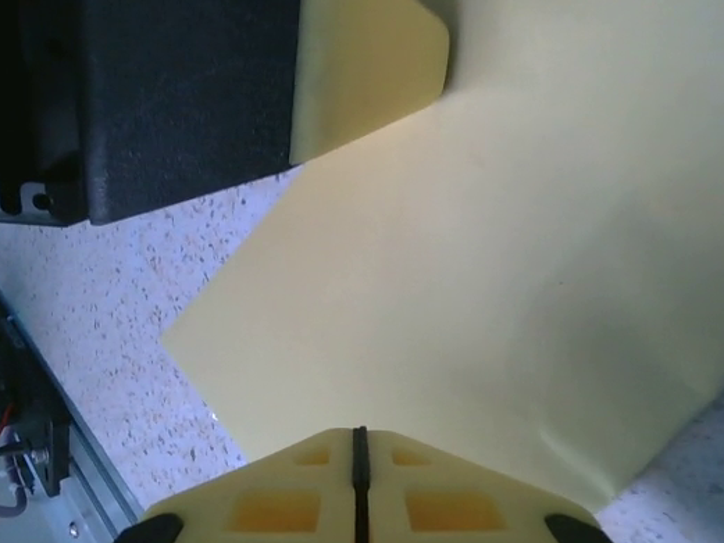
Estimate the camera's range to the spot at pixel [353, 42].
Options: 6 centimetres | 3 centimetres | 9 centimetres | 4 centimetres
9 centimetres

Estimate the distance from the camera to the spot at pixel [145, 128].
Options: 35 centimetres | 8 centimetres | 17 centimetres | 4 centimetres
8 centimetres

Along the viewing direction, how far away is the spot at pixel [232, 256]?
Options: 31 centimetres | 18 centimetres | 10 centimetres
18 centimetres

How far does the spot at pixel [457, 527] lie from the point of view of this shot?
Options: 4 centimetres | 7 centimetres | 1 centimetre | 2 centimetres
7 centimetres

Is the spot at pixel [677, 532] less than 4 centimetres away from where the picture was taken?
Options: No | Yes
No

